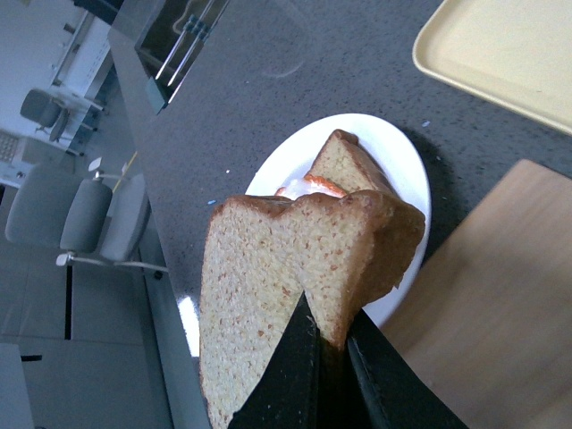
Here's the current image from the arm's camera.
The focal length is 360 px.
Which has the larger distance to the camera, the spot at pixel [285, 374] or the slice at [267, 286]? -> The slice at [267, 286].
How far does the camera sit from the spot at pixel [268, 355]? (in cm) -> 11.4 centimetres.
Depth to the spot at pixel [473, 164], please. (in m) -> 0.231 metres.
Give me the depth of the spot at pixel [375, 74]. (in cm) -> 32.1 centimetres.
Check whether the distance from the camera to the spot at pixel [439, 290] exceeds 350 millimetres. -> No.
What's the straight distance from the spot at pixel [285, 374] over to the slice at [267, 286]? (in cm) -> 5.3 centimetres.
